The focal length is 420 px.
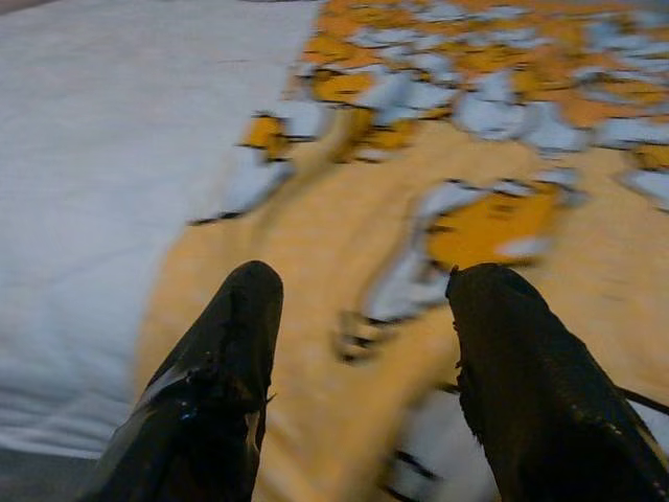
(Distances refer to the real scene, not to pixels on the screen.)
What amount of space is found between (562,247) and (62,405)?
0.410 m

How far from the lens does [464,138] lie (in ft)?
1.555

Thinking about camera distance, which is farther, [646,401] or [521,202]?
[521,202]

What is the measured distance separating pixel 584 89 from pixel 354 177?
1.350ft

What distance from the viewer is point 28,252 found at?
1.172 feet

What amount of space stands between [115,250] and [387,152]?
11.09 inches

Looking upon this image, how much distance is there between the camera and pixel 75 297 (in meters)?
0.330

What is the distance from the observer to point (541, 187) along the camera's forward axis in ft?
1.291

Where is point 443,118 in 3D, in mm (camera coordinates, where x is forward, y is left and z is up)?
(514, -133, 156)

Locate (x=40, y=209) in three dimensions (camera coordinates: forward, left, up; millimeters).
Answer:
(398, 279, 35)

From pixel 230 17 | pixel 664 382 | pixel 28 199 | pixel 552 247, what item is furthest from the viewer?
pixel 230 17

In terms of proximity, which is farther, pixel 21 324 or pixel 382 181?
pixel 382 181

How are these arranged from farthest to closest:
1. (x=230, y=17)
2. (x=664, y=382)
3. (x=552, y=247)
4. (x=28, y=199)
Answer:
(x=230, y=17) > (x=28, y=199) > (x=552, y=247) > (x=664, y=382)

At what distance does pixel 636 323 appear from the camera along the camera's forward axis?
291 mm

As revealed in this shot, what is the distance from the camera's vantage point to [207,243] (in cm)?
35.3

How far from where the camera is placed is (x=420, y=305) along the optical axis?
0.312 meters

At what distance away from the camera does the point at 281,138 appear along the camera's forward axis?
44.2 cm

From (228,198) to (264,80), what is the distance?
328 mm

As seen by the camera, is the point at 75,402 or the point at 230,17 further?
the point at 230,17

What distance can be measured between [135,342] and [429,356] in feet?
0.702

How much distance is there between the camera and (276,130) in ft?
1.480

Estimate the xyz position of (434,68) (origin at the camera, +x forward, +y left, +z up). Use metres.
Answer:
(0.654, -0.155, 0.277)

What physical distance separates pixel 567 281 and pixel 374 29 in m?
0.728
